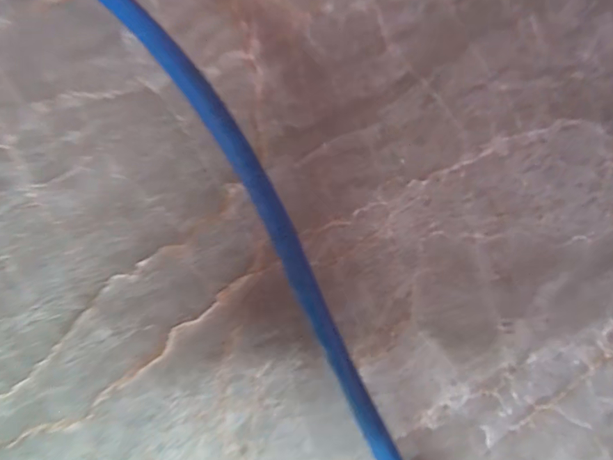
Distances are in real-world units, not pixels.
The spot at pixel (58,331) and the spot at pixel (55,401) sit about two centimetres from each other.
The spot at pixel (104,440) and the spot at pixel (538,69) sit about sixteen centimetres from each other.
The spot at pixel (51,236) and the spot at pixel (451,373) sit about twelve centimetres from each other.
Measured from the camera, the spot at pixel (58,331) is thirteen centimetres away.
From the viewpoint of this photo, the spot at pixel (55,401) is thirteen centimetres away.
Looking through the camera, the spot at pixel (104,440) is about thirteen centimetres away.
